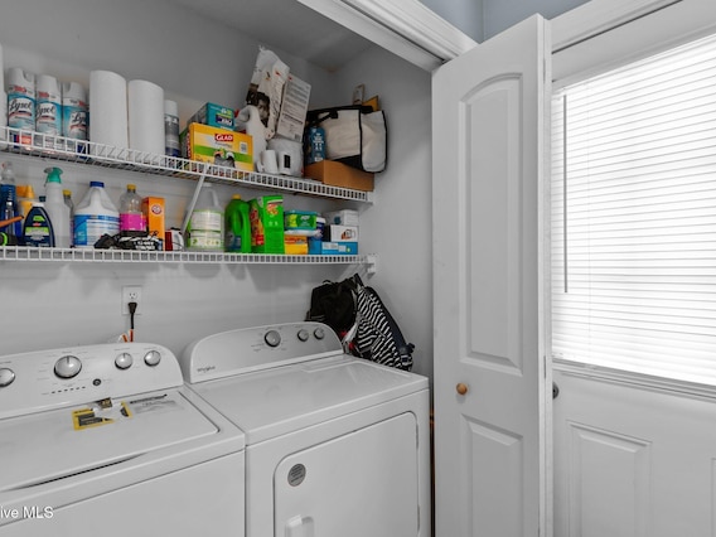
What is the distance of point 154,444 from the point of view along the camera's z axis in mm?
1051

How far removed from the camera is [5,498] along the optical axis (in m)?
0.82

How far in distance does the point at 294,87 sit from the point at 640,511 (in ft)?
7.56

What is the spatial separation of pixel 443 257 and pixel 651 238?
2.31 ft

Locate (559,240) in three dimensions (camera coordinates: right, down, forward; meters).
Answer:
(0.81, -0.12, 1.65)

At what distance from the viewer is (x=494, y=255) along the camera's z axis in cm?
147

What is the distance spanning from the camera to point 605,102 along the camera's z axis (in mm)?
1528

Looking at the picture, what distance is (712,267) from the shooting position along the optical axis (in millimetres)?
1299

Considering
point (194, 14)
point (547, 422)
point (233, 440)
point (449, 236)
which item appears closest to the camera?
point (233, 440)

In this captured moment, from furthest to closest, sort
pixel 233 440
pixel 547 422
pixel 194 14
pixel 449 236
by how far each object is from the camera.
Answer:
pixel 194 14 → pixel 449 236 → pixel 547 422 → pixel 233 440

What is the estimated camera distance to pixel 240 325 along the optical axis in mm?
2061

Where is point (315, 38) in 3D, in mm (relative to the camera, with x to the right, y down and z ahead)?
(-236, -1269, 2181)

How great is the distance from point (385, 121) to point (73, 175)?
1.52 m

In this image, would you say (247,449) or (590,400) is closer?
(247,449)

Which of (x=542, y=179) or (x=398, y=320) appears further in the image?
(x=398, y=320)

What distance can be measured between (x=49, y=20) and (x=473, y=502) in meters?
2.54

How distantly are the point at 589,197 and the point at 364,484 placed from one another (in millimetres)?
1375

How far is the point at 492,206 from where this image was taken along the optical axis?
1.48 m

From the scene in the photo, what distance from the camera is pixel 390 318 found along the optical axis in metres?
2.08

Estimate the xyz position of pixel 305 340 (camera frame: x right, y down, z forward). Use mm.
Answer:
(-269, 369, 2014)

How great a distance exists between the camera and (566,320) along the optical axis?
1.64 metres

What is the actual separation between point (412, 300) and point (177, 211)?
1.27m
